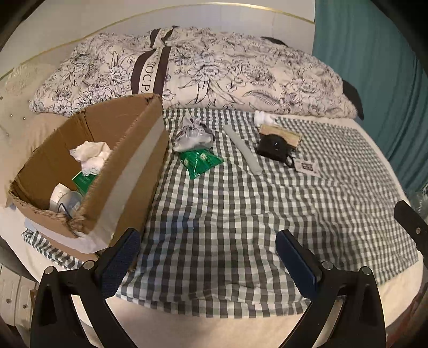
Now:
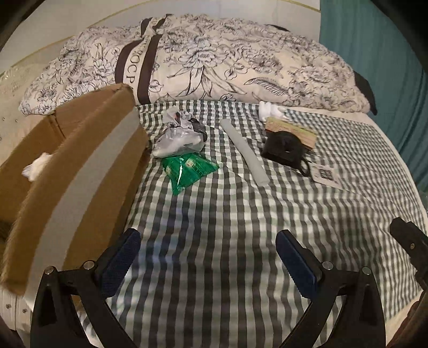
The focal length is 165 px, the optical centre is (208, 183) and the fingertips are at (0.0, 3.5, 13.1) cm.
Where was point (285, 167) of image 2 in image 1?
[274, 162]
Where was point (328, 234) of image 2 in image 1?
[308, 208]
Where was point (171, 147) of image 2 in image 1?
[189, 144]
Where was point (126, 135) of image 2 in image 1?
[158, 134]
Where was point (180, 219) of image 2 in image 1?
[197, 196]
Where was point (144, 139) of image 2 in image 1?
[166, 139]
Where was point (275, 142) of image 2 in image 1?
[266, 142]
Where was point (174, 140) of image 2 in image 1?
[191, 139]
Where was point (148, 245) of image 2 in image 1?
[174, 214]
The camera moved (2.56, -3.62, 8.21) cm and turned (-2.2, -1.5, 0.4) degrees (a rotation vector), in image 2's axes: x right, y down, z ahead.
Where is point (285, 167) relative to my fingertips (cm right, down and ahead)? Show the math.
In image 1: (274, 162)
Lens distortion: too large to triangulate
Depth ≈ 26.8 cm
Right of the camera ≈ 13.6 cm
Down from the camera ≈ -2.7 cm
Offset = (right, down, depth) - fingertips = (13.6, -2.7, 26.8) - (0.0, 3.5, 13.1) = (13.6, -6.2, 13.7) cm
Would closing now pinch that exact spot? no
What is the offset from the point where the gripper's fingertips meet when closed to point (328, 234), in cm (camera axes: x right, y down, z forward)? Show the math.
In image 1: (308, 208)
Lens distortion: too large to triangulate
Depth ≈ 18.2 cm
Right of the camera ≈ 17.2 cm
Down from the camera ≈ 7.3 cm
Offset = (right, down, depth) - fingertips = (17.2, 7.3, 18.2) - (0.0, 3.5, 13.1) = (17.2, 3.8, 5.1) cm
Would closing now pinch that exact spot? no
